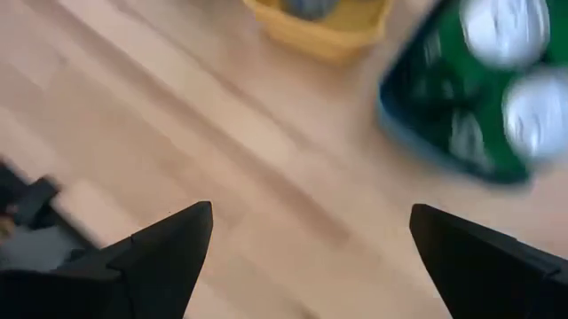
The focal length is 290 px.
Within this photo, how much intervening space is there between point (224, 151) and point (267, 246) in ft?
0.368

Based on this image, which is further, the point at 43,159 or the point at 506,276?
the point at 43,159

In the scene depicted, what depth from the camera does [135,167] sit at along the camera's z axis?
31.5 centimetres

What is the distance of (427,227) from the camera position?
0.313ft

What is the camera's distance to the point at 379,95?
0.241m

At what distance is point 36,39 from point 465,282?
45.6 cm

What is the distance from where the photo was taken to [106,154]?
317 millimetres

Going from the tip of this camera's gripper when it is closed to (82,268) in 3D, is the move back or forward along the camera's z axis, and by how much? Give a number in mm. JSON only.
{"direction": "back", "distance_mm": 52}

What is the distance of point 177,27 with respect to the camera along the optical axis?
32.5cm

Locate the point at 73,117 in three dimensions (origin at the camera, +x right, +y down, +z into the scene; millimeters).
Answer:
(-240, -49, 322)

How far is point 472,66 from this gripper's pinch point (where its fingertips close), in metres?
0.160

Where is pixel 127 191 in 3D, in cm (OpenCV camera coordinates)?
(-17.3, 3.4, 31.3)

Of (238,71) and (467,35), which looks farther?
(238,71)

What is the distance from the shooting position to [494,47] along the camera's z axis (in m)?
0.180

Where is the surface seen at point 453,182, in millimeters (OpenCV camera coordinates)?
(177, 23, 301)

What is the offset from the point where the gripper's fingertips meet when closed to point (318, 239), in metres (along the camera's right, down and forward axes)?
(0.024, 0.065, 0.193)

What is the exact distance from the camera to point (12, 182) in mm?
317

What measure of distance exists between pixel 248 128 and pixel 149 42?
152 millimetres

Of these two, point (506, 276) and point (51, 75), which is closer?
point (506, 276)

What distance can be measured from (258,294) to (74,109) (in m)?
0.291

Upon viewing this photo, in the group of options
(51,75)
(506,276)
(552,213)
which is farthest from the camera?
(51,75)

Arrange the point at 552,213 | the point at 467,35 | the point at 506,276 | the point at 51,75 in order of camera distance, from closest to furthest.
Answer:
the point at 506,276 < the point at 467,35 < the point at 552,213 < the point at 51,75

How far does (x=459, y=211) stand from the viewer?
299 millimetres

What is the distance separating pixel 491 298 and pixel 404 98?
0.654ft

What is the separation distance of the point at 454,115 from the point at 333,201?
0.141 meters

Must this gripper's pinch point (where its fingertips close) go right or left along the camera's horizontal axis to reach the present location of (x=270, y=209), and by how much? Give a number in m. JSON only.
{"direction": "left", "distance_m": 0.027}

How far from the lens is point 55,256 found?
0.310m
